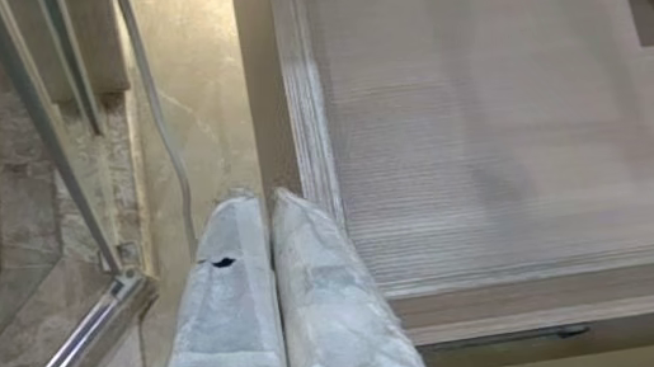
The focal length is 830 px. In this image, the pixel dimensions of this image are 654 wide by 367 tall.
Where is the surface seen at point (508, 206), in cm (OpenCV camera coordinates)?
(10.7, 1.6, 52.8)

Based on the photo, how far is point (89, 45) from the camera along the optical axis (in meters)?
0.661

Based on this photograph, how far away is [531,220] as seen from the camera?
0.527 m

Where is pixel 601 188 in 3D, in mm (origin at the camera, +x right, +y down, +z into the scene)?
(163, 6, 541)

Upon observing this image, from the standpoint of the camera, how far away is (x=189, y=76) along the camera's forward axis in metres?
0.825

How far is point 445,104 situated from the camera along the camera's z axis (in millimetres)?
545

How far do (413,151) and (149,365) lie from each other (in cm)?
33.5

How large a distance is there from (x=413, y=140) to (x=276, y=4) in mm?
158

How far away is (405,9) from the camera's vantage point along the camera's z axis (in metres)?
0.563

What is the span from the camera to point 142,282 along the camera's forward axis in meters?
0.714

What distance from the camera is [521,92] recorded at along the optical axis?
1.820ft

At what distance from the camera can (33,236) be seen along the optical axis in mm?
726

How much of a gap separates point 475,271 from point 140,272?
1.082 ft

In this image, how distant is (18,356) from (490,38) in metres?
0.449

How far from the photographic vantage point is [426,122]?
0.539 metres

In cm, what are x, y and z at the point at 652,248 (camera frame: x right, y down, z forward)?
(18.2, 4.0, 50.8)
